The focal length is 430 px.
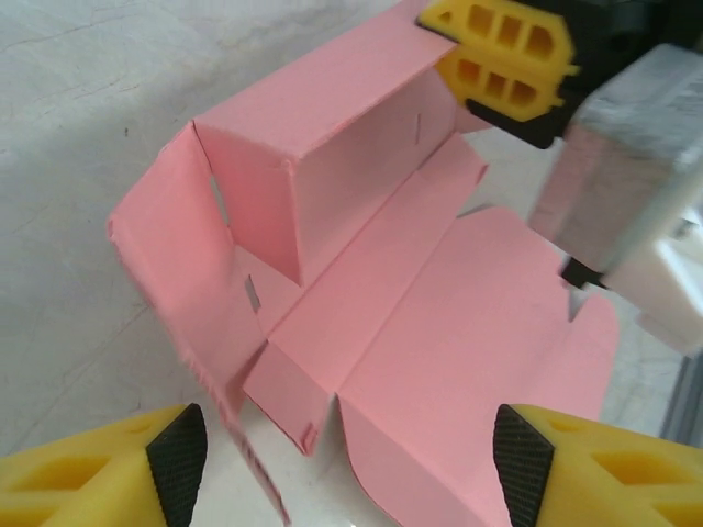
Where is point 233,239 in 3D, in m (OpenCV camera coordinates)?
(-0.038, -0.009, 0.147)

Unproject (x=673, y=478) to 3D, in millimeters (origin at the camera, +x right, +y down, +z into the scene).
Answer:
(48, 31, 63)

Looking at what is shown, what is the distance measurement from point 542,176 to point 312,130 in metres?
0.290

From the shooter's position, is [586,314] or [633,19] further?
[586,314]

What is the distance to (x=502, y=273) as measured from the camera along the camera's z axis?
0.912 feet

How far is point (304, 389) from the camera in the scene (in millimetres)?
186

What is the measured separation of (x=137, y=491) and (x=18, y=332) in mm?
115

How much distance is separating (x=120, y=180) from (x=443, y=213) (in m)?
0.179

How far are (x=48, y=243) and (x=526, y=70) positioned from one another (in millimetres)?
186

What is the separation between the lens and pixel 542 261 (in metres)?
0.302

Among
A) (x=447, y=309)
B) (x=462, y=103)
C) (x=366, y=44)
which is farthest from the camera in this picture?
(x=447, y=309)

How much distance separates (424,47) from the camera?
15.3 cm

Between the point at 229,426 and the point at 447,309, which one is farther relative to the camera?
the point at 447,309

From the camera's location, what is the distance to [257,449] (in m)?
0.170

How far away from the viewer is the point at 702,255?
99 millimetres

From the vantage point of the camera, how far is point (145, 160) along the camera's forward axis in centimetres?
19.2

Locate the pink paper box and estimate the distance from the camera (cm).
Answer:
(441, 318), 23.9 cm

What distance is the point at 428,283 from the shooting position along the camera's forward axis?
244mm
